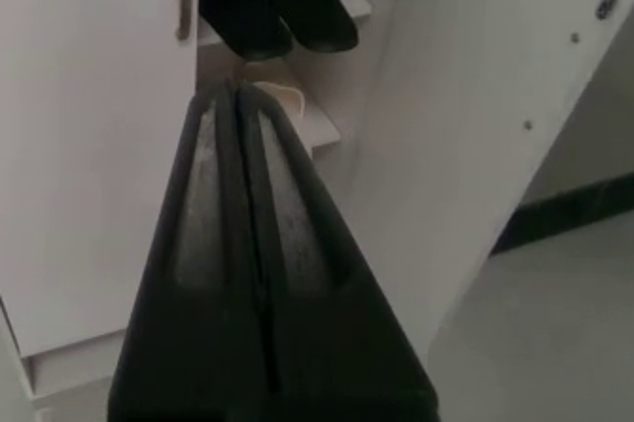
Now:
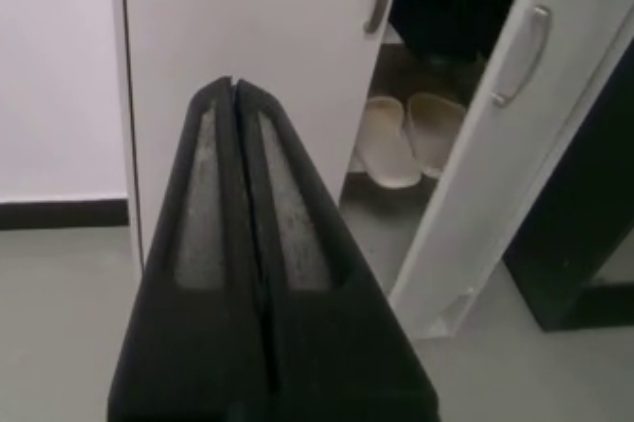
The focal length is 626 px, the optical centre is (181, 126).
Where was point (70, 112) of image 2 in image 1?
out of view
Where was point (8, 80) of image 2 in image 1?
out of view
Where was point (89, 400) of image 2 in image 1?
out of view
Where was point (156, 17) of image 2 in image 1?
out of view
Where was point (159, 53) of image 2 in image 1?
out of view
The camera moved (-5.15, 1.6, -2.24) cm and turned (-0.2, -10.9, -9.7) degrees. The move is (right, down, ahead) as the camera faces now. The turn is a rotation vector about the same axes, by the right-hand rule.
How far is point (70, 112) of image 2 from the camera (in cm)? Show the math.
Same point in image 1: out of view, so can't triangulate
Depth ≈ 93.9 cm
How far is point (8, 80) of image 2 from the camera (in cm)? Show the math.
Same point in image 1: out of view, so can't triangulate
Depth ≈ 89.2 cm
